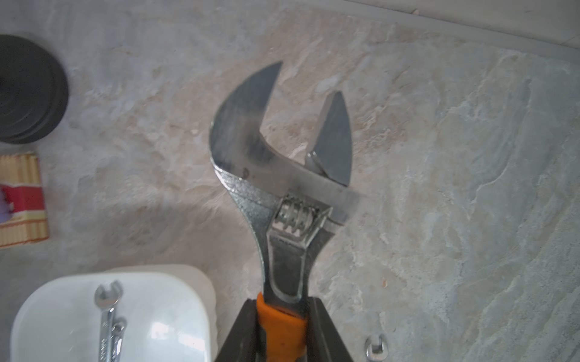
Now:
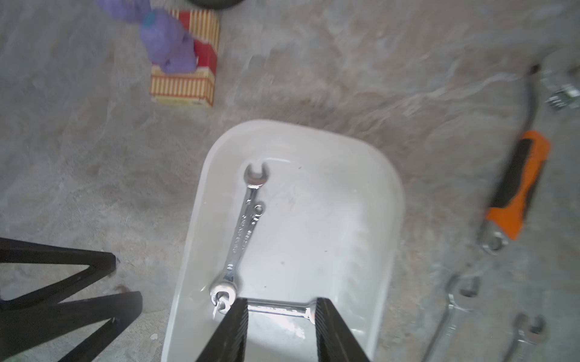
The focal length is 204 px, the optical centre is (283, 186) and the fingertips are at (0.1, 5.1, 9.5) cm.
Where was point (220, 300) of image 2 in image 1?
out of view
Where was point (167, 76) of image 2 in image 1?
out of view
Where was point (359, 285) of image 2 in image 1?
out of view
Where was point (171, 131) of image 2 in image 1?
[12, 274]
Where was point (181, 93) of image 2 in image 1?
[0, 244]
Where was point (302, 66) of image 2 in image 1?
[130, 177]
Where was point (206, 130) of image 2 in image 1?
[49, 262]
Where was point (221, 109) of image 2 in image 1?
[59, 238]
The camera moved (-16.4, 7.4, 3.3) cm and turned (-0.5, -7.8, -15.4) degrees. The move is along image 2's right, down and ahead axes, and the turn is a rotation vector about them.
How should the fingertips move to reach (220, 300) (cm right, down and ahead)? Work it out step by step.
Match in image 1: out of view, so can't triangulate
Depth by eye ~ 23.1 cm
Right of the camera ~ -7.2 cm
Down from the camera ~ 12.1 cm
From the fingertips = (right, down, depth) - fingertips = (-7.2, 12.1, 23.1) - (0.1, 5.1, 9.5) = (-7.3, 7.0, 13.6) cm
Between the fingers? no
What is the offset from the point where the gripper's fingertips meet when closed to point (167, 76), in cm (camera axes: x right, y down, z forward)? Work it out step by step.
Match in image 1: out of view, so can't triangulate
Depth by eye ~ 22.8 cm
Right of the camera ~ -13.0 cm
Down from the camera ~ -11.6 cm
From the fingertips = (right, down, depth) - fingertips = (-13.0, -11.6, 22.8) - (0.1, 5.1, 9.5) = (-13.1, -16.7, 13.3) cm
Between the fingers? no
